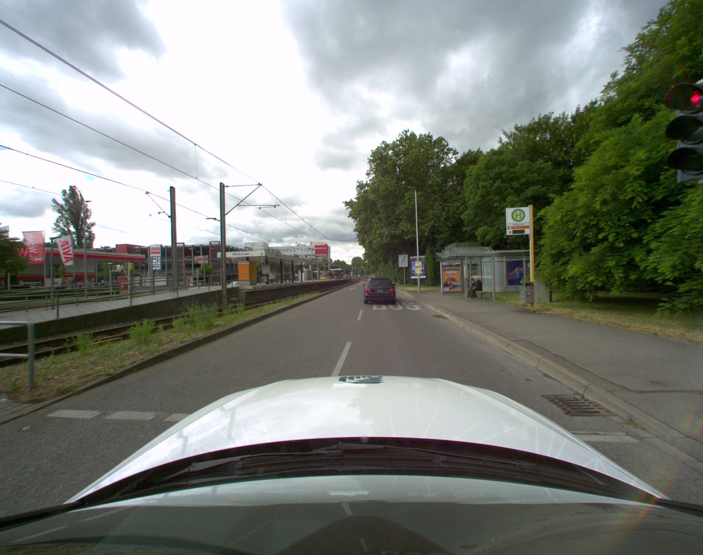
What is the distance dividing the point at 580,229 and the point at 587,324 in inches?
134

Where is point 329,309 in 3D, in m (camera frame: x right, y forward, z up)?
(-1.00, 12.50, -1.46)

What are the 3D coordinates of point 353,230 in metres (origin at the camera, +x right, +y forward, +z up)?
(0.28, 41.14, 7.17)

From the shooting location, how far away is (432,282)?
32560mm

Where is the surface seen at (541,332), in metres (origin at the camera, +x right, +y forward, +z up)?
(4.34, 6.05, -1.23)

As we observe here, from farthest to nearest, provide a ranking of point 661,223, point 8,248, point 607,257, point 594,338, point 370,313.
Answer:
1. point 8,248
2. point 370,313
3. point 607,257
4. point 661,223
5. point 594,338

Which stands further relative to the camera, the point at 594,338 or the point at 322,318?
the point at 322,318

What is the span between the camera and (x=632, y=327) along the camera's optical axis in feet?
19.6

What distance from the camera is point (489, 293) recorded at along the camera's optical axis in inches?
636

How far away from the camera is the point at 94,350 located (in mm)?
5562

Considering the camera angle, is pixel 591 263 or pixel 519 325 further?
pixel 591 263

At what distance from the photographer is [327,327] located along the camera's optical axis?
8024mm

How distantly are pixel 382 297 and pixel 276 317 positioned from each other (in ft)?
18.4

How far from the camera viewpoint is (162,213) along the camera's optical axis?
1720 cm

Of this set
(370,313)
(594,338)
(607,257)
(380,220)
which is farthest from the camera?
(380,220)

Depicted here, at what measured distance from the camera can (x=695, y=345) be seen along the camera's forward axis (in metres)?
4.70

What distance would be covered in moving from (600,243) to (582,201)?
1294 millimetres

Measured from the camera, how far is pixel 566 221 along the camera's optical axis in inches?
334

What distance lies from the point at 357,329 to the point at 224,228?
12575 mm

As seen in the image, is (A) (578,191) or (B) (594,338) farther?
(A) (578,191)

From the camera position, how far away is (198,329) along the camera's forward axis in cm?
735

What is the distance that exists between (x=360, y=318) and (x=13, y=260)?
102 feet

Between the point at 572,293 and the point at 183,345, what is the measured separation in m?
15.5
